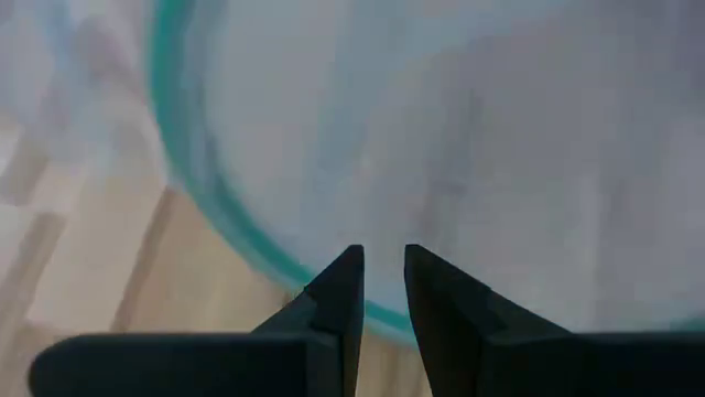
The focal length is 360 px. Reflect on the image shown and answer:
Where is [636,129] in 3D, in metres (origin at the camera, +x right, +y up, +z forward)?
(0.158, 0.040, 0.199)

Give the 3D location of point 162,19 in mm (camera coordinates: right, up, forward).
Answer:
(-118, 111, 216)

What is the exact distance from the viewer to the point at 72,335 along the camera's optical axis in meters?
0.177

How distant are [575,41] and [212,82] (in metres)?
0.221

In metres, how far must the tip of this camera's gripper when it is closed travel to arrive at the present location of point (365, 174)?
0.092

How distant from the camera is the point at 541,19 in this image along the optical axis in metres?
0.218

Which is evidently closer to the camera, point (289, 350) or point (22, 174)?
point (289, 350)

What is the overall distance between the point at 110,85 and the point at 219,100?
6.9 centimetres

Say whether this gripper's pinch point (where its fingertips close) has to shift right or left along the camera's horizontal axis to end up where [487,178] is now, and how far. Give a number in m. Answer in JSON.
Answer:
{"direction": "right", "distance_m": 0.062}

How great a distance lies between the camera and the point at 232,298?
17.9 cm

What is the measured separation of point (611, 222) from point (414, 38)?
0.495 feet

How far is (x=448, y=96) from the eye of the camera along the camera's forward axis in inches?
8.12

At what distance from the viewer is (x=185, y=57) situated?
215 mm

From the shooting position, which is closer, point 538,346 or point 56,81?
point 538,346

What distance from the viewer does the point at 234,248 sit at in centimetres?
18.3

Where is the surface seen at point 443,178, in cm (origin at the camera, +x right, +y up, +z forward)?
(4.8, 1.2, 19.4)

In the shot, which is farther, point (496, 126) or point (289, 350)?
point (496, 126)

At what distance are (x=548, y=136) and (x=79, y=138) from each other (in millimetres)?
268

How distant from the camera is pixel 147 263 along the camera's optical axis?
18.5cm

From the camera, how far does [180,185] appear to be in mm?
196

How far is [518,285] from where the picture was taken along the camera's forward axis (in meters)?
0.181

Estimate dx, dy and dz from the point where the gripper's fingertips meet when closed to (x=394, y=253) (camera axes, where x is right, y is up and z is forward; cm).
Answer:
(1.0, -0.8, 7.4)

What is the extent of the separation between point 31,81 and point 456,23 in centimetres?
26.2

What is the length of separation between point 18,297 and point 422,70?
0.249 m

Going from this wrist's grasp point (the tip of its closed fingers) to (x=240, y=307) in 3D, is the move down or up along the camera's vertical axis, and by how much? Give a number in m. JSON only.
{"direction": "down", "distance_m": 0.034}
